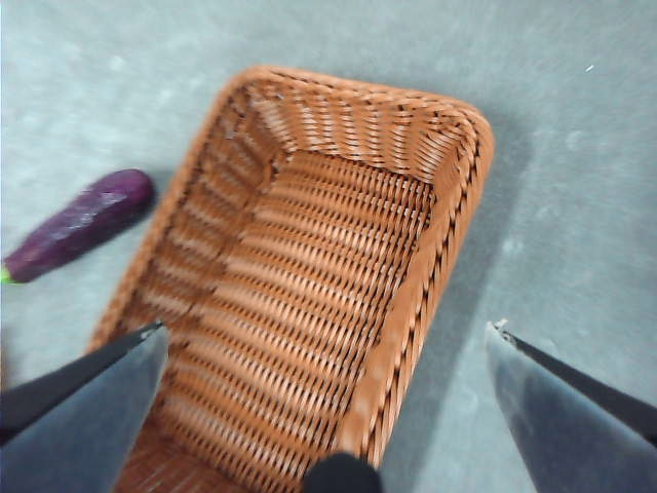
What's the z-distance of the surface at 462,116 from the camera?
10.5in.
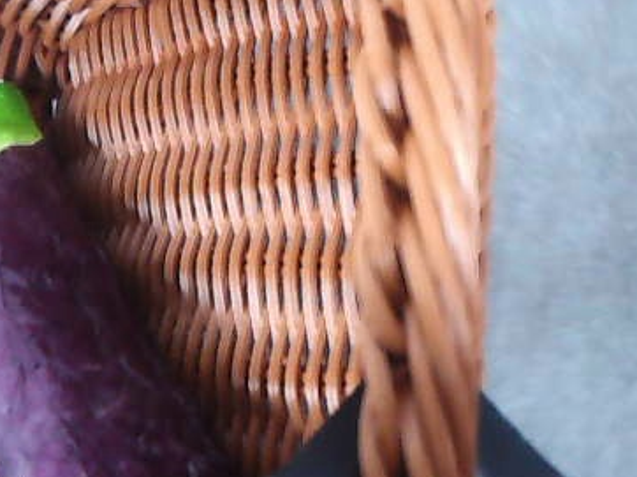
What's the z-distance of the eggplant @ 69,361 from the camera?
7.4in.
